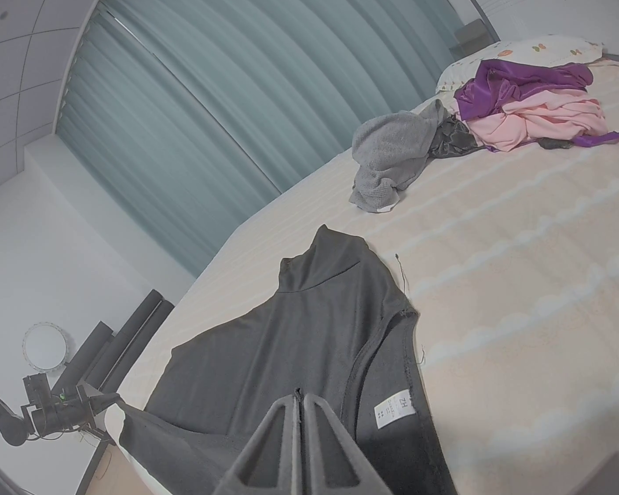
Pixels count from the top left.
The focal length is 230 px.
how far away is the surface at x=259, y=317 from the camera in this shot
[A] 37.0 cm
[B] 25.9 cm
[A] 37.0 cm
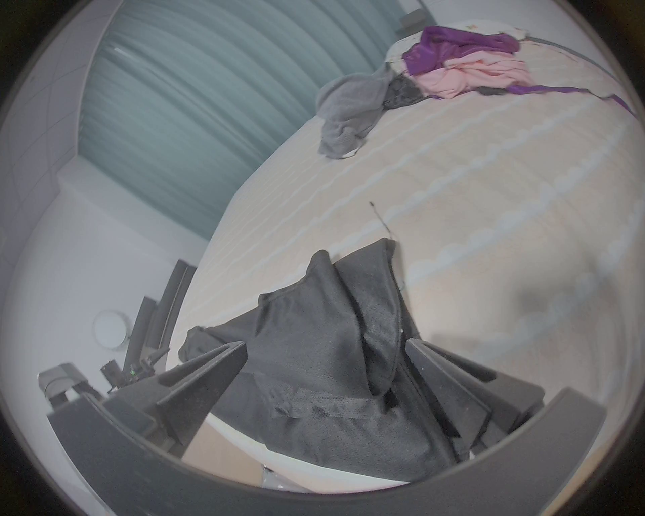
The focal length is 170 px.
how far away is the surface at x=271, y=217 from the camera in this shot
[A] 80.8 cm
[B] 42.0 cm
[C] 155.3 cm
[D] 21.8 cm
[B] 42.0 cm
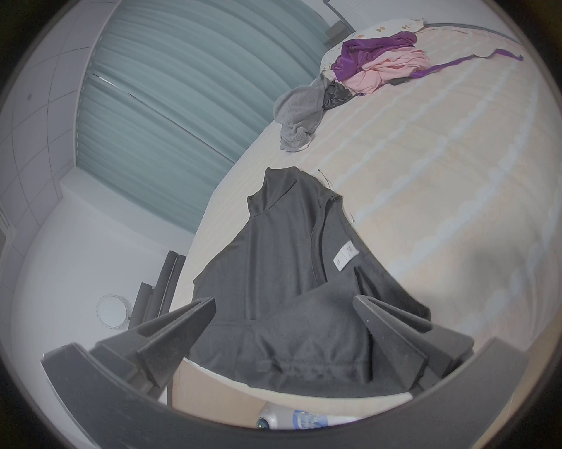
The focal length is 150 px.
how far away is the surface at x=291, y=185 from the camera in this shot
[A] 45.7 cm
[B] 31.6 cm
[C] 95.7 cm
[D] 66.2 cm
[B] 31.6 cm
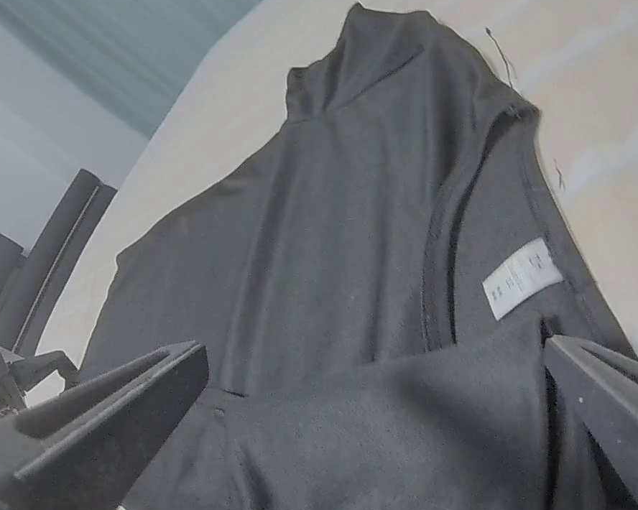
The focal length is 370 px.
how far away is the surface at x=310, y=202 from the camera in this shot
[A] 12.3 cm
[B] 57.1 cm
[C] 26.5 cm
[C] 26.5 cm
